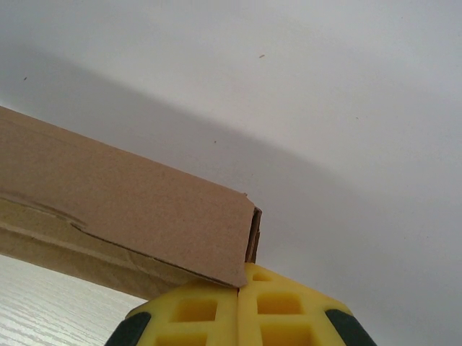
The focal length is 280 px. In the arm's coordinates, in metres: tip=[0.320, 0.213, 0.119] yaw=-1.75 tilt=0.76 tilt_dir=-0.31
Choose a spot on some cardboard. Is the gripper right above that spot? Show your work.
Cardboard: pixel (180, 238)
Going straight down, the gripper lands at: (217, 268)
Error right in the image ≈ -0.018 m
Error up in the image ≈ 0.013 m
Image right, in the arm's axes = (cos(yaw), sin(yaw)) = (cos(-1.75), sin(-1.75)) = (-0.178, -0.984)
Image up, in the arm's axes = (-sin(yaw), cos(yaw)) = (0.984, -0.178)
Move = error right × image right + error up × image up = -0.018 × (-0.178, -0.984) + 0.013 × (0.984, -0.178) = (0.016, 0.015) m
Target = tip + move = (0.320, 0.213) + (0.016, 0.015) = (0.336, 0.228) m
Distance to move = √(0.016² + 0.015²) = 0.022 m
Lined up (within 0.02 m)? 0.022 ≥ 0.02, so no
